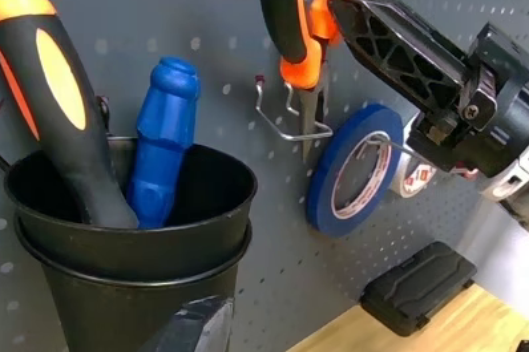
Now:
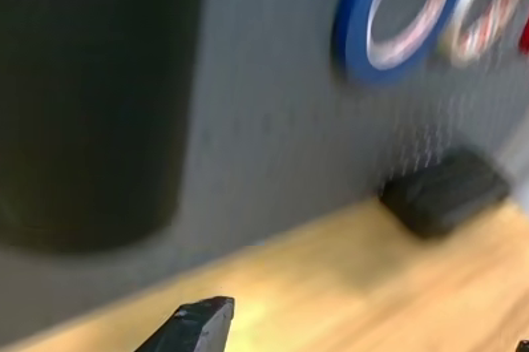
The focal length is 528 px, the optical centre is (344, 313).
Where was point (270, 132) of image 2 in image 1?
[266, 284]
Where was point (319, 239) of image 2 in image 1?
[315, 349]
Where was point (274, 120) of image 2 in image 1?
[268, 275]
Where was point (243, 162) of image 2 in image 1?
[248, 310]
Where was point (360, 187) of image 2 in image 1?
[344, 302]
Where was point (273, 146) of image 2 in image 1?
[269, 293]
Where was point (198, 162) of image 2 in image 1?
hidden
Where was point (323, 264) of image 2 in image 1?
out of view
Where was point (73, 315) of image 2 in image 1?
out of view
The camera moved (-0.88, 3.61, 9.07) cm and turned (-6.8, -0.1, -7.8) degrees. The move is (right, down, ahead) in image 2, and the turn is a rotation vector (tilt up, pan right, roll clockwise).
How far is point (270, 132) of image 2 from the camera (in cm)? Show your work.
Match in image 1: (266, 284)
Lens distortion: small
With the camera's turn undone = (266, 284) rotated by (6.8, 0.1, 7.8) degrees = (275, 210)
Disparity in y = 210 - 132 = 78 px
Pixels from centre = 210 - 313 = -103 px
Depth = (focal length * move down - pixels from centre * move ahead) / disparity = (528 * 3.61 - (-103) * 9.07) / 78 = (1906.08 - (-934.21)) / 78 = 2840.29 / 78 = 36.4 cm
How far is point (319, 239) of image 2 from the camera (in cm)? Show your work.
Match in image 1: (315, 349)
Lens distortion: small
With the camera's turn undone = (315, 349) rotated by (6.8, 0.1, 7.8) degrees = (316, 282)
Disparity in y = 282 - 239 = 43 px
Pixels from centre = 282 - 313 = -31 px
Depth = (focal length * move down - pixels from centre * move ahead) / disparity = (528 * 3.61 - (-31) * 9.07) / 43 = (1906.08 - (-281.17)) / 43 = 2187.25 / 43 = 50.9 cm
